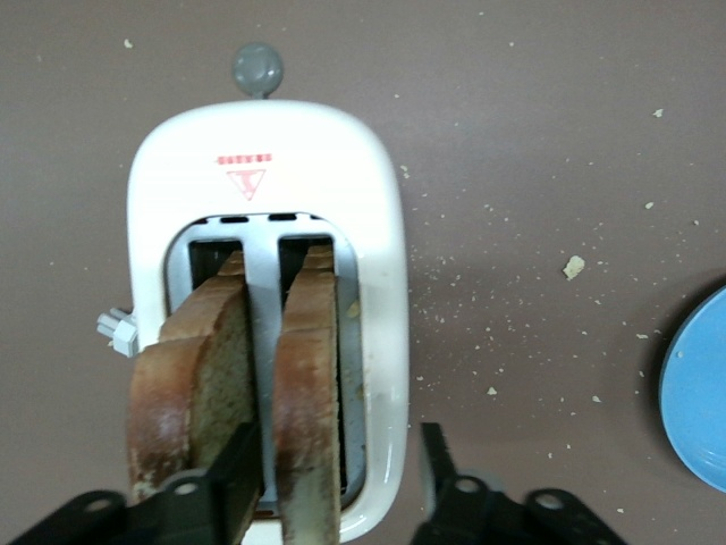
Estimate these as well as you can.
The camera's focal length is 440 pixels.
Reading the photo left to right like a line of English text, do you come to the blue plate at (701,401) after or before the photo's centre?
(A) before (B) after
(B) after
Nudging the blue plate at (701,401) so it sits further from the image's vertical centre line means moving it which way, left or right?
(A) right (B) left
(A) right
